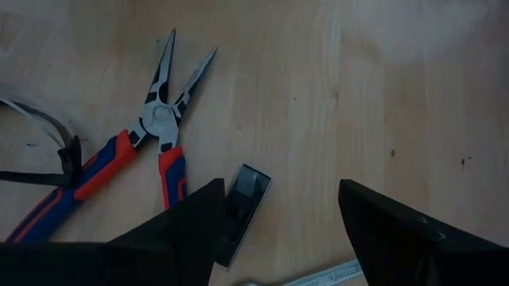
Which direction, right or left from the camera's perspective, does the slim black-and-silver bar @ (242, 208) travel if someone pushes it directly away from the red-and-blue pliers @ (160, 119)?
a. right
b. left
a. right

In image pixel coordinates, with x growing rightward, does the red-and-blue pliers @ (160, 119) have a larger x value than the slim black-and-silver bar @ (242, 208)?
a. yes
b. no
b. no

